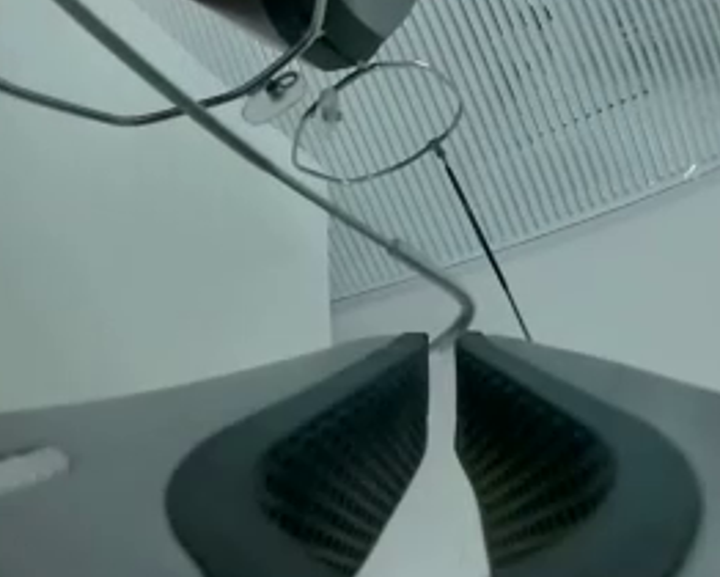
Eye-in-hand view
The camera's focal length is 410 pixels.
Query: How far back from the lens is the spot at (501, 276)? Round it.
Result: 68 cm
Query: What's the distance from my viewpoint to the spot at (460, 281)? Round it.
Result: 73 cm
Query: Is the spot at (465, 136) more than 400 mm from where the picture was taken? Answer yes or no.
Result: yes
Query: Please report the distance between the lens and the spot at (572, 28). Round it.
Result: 48 cm
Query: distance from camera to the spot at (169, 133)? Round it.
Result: 50 cm
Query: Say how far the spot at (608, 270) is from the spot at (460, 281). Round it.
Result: 25 cm
